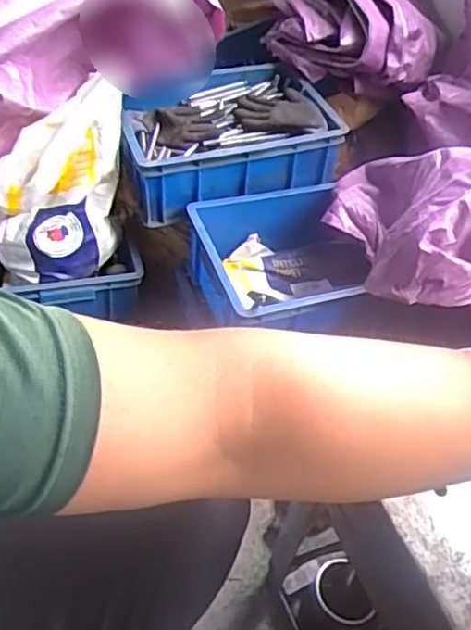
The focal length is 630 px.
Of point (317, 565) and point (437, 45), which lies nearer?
point (317, 565)

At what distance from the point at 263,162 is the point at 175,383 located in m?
0.905

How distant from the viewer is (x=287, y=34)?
50.68 inches

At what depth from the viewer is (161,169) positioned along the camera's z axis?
114.9 cm

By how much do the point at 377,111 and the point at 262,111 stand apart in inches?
10.91

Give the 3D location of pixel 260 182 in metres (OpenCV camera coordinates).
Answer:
(0.047, -0.250, 1.189)

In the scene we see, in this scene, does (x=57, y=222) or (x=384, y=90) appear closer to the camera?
(x=57, y=222)

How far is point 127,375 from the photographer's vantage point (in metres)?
0.308

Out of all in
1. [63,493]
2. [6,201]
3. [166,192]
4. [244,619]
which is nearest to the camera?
[63,493]

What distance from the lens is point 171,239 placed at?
1206 millimetres

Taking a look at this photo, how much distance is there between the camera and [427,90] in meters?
1.234

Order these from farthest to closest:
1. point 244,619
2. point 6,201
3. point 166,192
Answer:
point 166,192, point 6,201, point 244,619

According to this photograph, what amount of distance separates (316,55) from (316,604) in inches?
38.08

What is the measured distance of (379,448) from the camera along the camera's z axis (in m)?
0.336

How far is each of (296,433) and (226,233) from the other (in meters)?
0.908

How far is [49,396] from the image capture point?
281 millimetres

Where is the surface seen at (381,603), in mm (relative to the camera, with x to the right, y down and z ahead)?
(173, 342, 760)

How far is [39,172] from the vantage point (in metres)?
1.028

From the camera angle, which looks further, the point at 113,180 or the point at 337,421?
the point at 113,180

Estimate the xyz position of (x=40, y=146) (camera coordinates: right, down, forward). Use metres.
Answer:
(-0.314, -0.270, 1.006)

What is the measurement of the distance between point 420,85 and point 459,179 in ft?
1.399

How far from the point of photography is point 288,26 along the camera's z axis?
1.291 meters

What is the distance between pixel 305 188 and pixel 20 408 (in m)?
0.985
